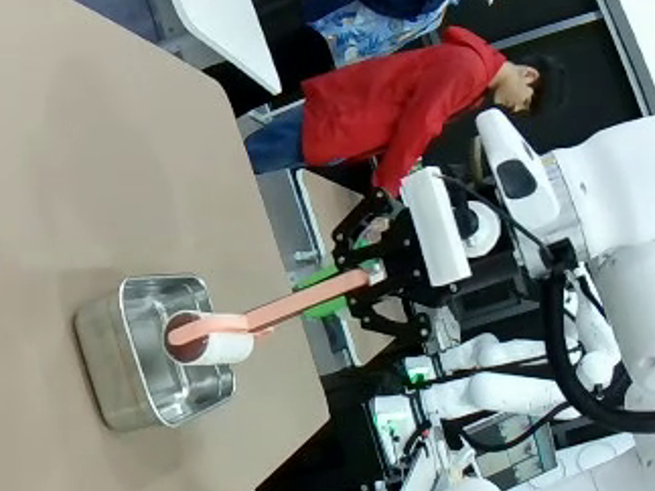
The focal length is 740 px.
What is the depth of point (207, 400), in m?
0.68
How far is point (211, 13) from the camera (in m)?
1.32
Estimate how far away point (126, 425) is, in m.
0.59
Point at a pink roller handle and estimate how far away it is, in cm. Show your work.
Location: (258, 321)
Endpoints: (168, 345), (369, 282)
Size in the image = sqrt((369 - 168)^2 + (345 - 282)^2) = 211 px
True size: about 17.0 cm
Depth = focal length * true size / size in the image = 740 * 17.0 / 211 = 59.6 cm
